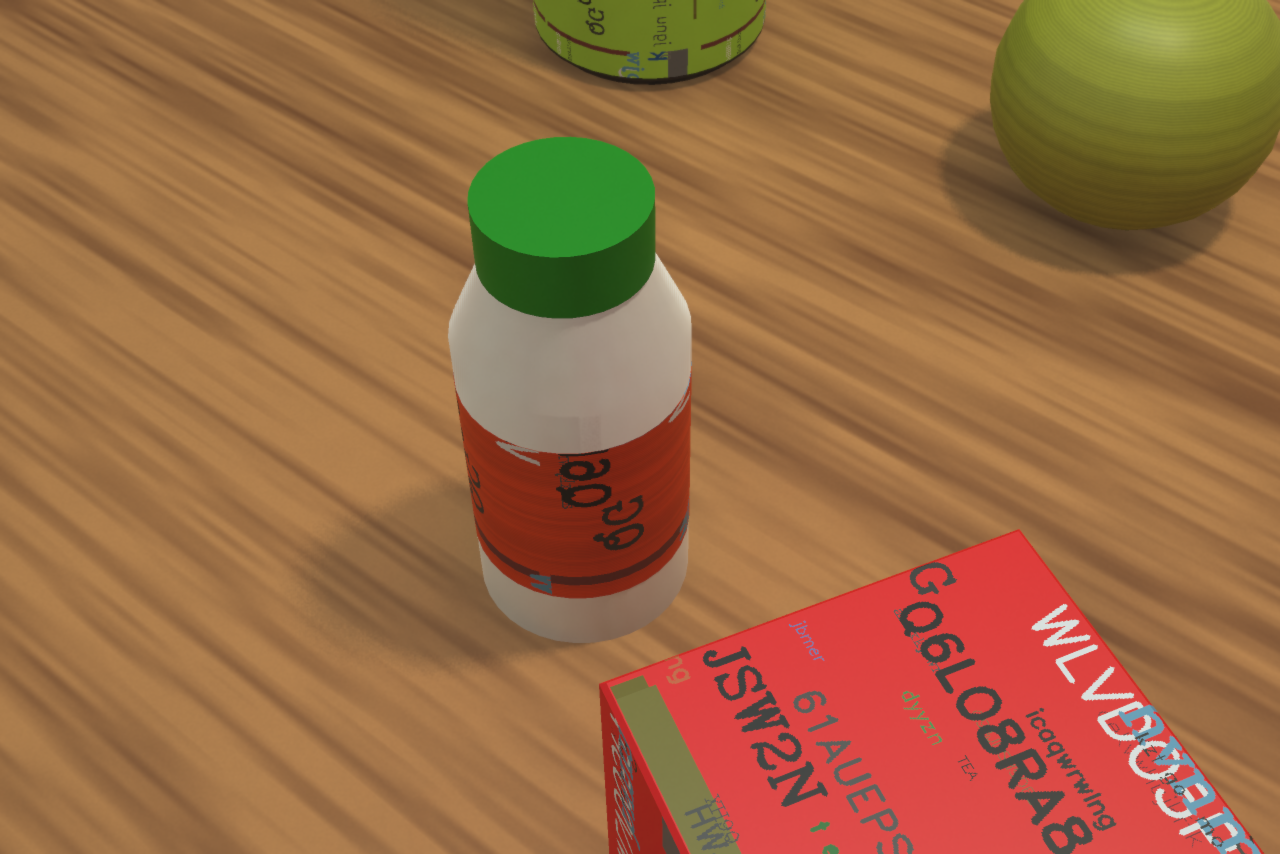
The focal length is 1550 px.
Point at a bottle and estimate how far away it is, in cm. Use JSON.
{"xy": [573, 392], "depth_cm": 25.3}
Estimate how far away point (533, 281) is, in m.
0.241
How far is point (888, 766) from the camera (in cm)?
19.7
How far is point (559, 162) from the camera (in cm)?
25.2
